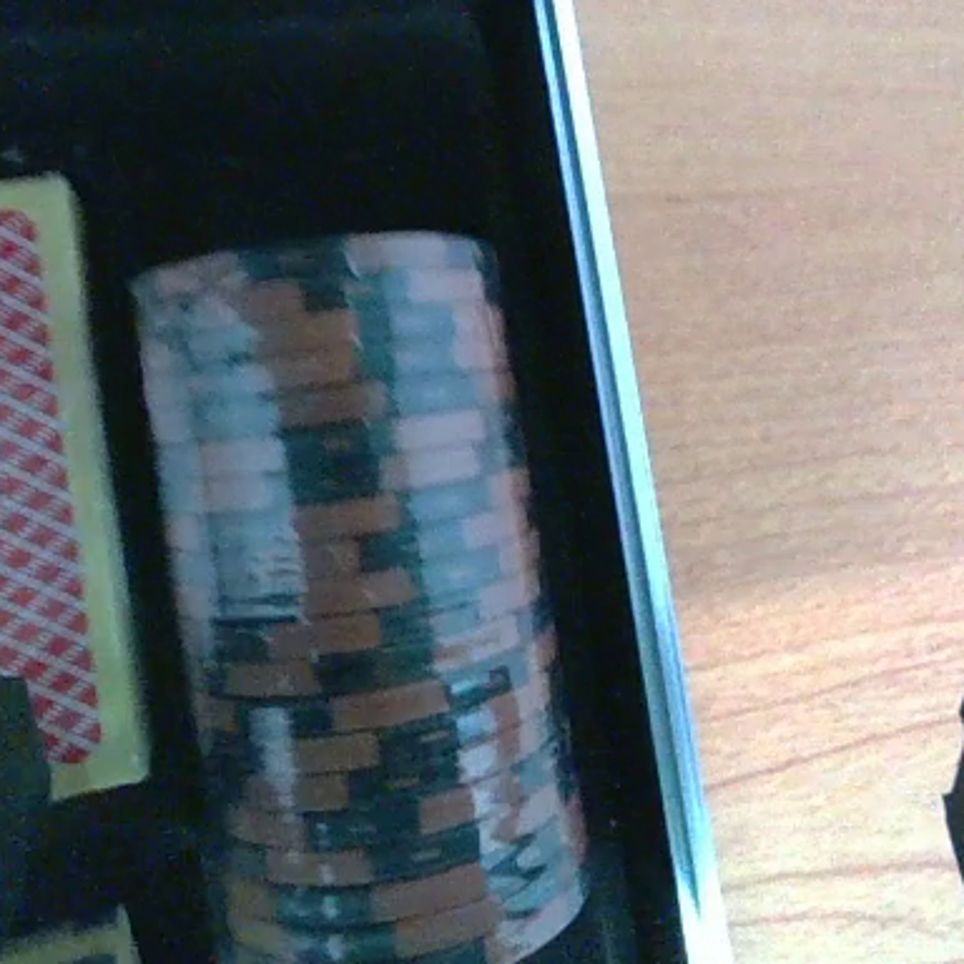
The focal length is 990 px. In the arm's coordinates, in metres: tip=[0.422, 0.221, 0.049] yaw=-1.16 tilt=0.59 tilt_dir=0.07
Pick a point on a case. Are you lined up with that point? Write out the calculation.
Case: at (247, 6)
Spot straight below the gripper: (491, 728)
Error right in the picture ≈ -0.025 m
Error up in the picture ≈ 0.072 m
Picture right, in the arm's axes = (cos(yaw), sin(yaw)) = (cos(-1.16), sin(-1.16)) = (0.399, -0.917)
Picture up, in the arm's axes = (-sin(yaw), cos(yaw)) = (0.917, 0.399)
Move = error right · picture right + error up · picture up = -0.025 · (0.399, -0.917) + 0.072 · (0.917, 0.399) = (0.056, 0.052) m
New position = tip + move = (0.422, 0.221) + (0.056, 0.052) = (0.478, 0.273) m
Length of the move = √(0.056² + 0.052²) = 0.076 m
Lined up (within 0.02 m)? 0.076 ≥ 0.02, so no
